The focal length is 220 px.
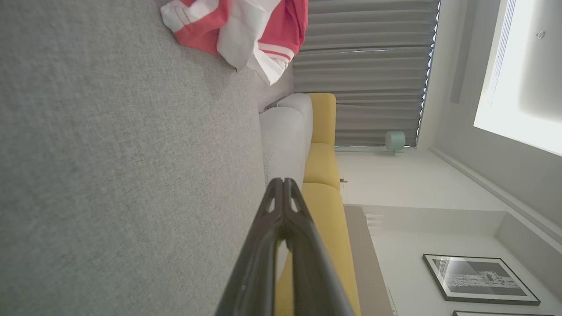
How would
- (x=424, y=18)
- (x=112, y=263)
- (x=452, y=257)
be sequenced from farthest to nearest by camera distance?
(x=424, y=18)
(x=452, y=257)
(x=112, y=263)

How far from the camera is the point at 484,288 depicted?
1.397 metres

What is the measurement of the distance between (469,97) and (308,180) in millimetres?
2561

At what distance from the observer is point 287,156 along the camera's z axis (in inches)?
33.38

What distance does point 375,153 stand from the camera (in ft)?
11.070

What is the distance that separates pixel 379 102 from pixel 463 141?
1281mm

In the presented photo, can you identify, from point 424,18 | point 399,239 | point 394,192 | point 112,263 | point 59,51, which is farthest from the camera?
point 424,18

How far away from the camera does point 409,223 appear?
199.5 centimetres

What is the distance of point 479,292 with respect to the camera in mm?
1375

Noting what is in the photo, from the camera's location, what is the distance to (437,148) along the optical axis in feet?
10.902

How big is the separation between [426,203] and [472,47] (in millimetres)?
2265

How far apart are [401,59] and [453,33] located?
0.733 metres

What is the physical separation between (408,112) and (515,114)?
4.768 ft

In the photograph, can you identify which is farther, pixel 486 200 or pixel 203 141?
pixel 486 200

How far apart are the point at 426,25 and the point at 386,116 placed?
4.457 ft

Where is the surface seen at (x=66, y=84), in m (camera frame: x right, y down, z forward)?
(-0.097, -0.038, 0.092)

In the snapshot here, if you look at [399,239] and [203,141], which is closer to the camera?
[203,141]

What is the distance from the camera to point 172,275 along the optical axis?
16.2cm

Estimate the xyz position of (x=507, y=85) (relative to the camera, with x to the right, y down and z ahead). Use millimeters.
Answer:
(2385, -867, 2130)

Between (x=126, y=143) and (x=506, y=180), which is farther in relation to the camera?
(x=506, y=180)

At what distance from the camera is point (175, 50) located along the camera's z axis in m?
0.157

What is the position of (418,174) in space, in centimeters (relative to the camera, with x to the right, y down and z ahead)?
(169.4, 7.5, 261.9)

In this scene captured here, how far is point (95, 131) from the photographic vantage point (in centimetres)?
10.6
